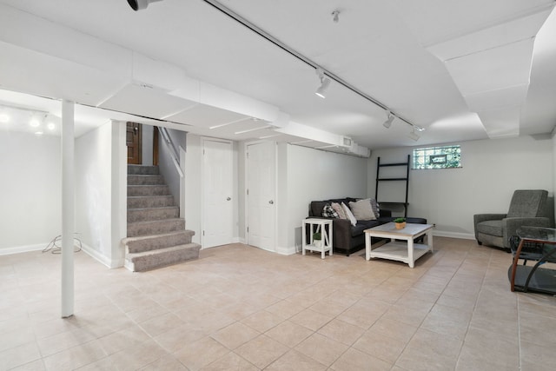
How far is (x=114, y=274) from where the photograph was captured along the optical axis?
360 centimetres

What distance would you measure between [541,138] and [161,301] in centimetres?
725

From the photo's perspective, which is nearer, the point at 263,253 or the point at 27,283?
the point at 27,283

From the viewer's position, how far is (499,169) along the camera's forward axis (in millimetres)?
5727

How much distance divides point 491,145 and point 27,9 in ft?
24.6

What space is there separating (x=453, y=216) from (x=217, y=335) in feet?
20.3

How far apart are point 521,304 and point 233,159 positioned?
4750 millimetres

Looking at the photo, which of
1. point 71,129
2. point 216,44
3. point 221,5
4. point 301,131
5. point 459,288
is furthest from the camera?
point 301,131

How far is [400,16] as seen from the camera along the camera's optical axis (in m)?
1.37

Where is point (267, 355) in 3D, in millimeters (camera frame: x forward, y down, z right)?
(1877, 1204, -77)

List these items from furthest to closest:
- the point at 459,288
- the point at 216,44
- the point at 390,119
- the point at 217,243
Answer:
the point at 217,243, the point at 390,119, the point at 459,288, the point at 216,44

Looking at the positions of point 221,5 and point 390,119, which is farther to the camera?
point 390,119

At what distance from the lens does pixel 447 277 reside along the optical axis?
3.46 metres

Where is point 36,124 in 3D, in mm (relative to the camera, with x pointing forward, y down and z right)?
(3979, -911, -3613)

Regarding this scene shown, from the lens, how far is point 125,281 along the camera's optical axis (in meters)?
3.32

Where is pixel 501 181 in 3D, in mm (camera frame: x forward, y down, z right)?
(5711, -93, 4812)

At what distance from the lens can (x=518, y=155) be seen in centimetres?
553

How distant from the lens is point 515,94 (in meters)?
2.44

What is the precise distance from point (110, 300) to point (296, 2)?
3.20 meters

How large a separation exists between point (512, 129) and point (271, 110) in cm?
388

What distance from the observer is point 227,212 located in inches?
213

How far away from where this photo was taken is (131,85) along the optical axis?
2.14m
